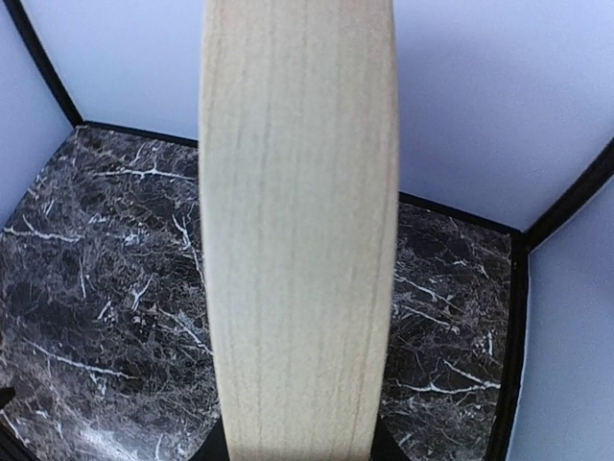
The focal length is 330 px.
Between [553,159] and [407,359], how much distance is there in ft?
1.34

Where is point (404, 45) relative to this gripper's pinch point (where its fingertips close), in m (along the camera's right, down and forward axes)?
(0.143, -0.302, 0.285)

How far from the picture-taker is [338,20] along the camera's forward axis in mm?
50

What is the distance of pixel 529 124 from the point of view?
394 mm

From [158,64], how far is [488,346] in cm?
77.9

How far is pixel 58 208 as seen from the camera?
0.60m

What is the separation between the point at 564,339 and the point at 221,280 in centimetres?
58.4

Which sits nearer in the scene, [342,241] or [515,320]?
[342,241]

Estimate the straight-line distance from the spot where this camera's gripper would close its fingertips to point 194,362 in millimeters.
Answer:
426

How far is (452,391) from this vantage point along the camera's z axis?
431 millimetres

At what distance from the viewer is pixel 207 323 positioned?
0.49 metres

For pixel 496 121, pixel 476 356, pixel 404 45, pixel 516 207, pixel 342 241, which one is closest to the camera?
pixel 342 241

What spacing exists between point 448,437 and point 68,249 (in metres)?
0.76

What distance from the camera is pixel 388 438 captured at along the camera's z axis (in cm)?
8.4

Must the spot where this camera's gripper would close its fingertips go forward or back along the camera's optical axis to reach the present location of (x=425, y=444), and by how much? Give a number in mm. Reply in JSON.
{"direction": "back", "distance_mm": 36}

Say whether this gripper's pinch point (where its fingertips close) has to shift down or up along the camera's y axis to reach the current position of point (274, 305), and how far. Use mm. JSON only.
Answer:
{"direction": "up", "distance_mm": 38}

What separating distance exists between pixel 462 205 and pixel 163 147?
2.125ft

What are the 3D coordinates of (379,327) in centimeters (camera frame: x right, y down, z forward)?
(1.6, 1.9, 6.1)

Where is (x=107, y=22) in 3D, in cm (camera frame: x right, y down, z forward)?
(-36.3, -39.7, 46.6)

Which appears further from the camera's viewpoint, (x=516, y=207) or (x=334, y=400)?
(x=516, y=207)

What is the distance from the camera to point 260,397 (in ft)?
0.20

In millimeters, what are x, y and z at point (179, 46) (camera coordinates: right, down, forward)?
(-207, -322, 487)

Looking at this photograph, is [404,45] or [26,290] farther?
[26,290]

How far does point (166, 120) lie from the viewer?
665 mm

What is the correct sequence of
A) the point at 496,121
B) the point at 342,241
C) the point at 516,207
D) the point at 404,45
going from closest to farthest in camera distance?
the point at 342,241, the point at 404,45, the point at 496,121, the point at 516,207

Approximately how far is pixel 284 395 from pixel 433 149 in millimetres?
532

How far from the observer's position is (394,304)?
19.88 inches
